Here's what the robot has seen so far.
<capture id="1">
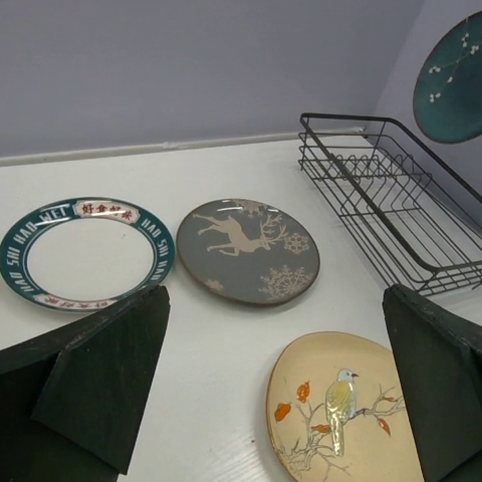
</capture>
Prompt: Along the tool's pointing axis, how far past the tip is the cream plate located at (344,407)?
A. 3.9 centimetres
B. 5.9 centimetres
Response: B

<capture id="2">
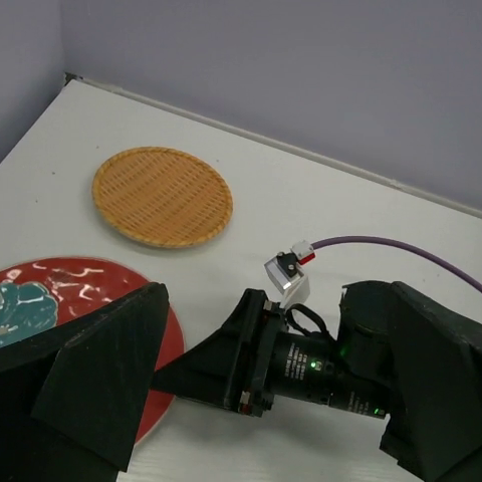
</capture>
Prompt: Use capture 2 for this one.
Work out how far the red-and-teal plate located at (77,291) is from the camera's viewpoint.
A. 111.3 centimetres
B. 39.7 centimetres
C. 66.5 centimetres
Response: B

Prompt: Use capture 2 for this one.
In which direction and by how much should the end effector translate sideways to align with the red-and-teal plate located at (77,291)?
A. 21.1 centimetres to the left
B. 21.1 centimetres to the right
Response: A

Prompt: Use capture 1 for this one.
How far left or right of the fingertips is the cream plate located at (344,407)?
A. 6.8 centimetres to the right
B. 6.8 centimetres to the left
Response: A

